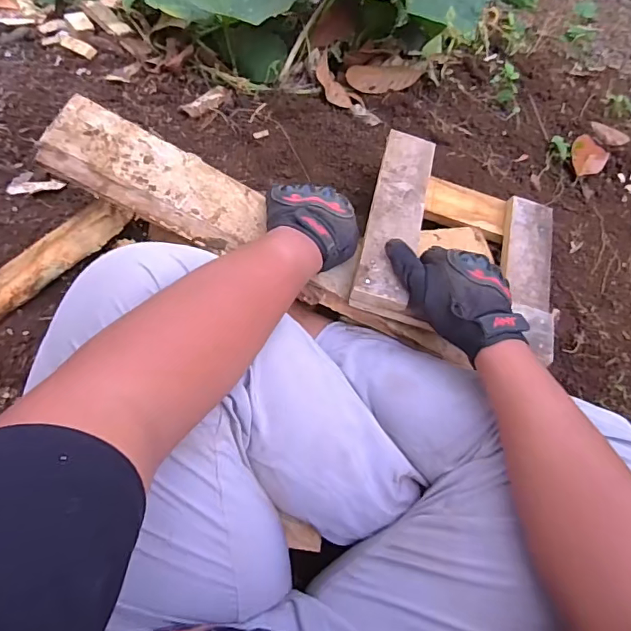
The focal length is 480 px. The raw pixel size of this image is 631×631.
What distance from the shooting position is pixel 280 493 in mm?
472

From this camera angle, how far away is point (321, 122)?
28.76 inches

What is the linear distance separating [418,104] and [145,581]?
730 millimetres

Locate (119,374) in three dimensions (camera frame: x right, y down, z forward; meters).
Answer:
(-0.110, 0.031, 0.294)

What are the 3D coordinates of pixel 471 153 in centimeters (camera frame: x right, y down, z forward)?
(25.2, -26.1, 73.2)

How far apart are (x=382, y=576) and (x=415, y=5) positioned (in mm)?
689

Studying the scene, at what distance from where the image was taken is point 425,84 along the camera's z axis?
80.4 cm

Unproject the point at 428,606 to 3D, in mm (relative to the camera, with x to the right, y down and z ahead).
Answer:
(99, 242, 431)

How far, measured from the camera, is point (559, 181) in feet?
2.742

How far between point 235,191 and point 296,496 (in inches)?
12.88

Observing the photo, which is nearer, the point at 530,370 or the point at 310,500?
the point at 530,370

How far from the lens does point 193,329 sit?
0.331 metres

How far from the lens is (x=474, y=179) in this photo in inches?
27.93

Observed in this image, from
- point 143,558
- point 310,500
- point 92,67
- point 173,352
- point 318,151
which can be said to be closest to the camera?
point 173,352

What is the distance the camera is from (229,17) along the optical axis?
28.34 inches

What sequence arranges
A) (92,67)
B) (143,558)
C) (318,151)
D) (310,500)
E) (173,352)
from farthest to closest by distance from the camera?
(92,67)
(318,151)
(310,500)
(143,558)
(173,352)

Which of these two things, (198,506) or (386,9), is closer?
(198,506)

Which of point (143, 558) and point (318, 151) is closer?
point (143, 558)

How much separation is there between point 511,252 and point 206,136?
474mm

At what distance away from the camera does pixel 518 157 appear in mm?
797

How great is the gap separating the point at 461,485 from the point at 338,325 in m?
0.223

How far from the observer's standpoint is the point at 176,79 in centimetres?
78.3

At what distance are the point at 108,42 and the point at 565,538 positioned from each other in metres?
0.955
